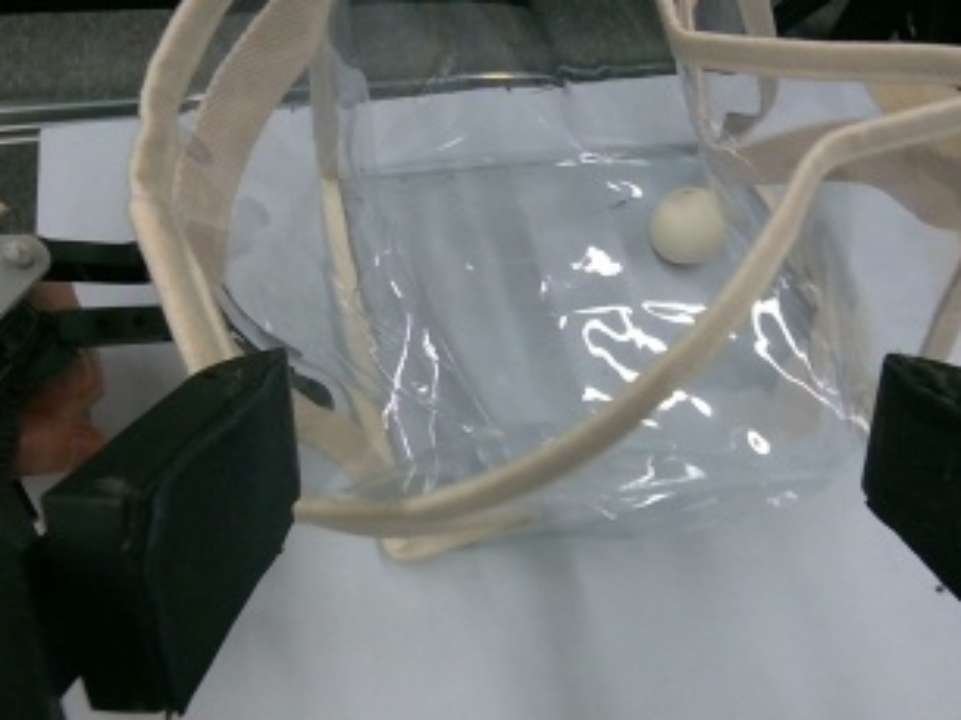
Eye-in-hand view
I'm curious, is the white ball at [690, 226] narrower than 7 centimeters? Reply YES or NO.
YES
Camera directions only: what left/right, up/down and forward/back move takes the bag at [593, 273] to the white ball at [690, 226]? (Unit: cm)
right: 5.5, up: 2.7, forward: 1.5
